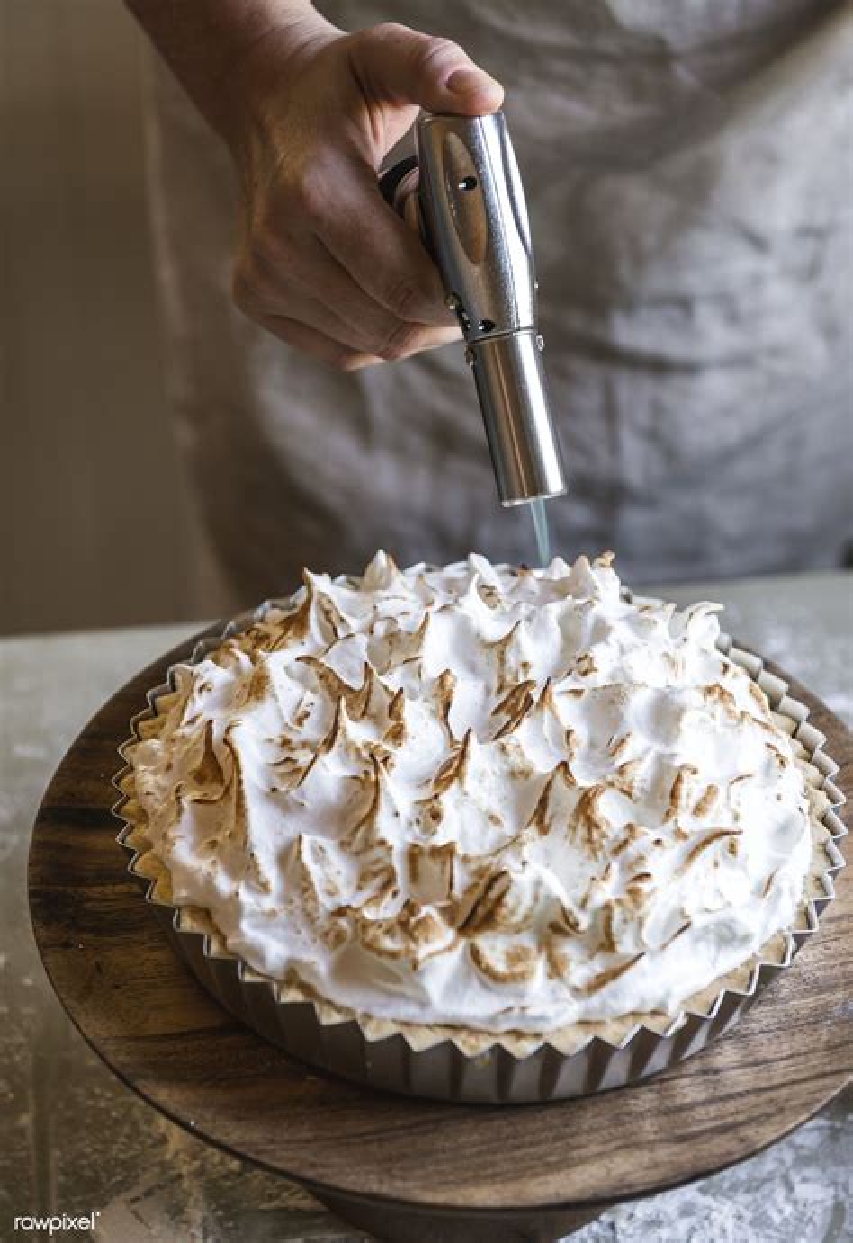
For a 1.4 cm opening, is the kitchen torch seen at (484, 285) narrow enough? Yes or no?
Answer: No.
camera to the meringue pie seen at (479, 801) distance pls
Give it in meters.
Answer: The camera is 0.708 m from the meringue pie seen at (479, 801).
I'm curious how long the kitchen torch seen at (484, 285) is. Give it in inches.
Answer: Probably 5.5 in.
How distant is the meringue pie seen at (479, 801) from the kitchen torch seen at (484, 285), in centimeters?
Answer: Somewhere around 18.7 cm.
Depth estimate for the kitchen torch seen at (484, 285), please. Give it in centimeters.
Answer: Roughly 76.3 cm from the viewpoint.
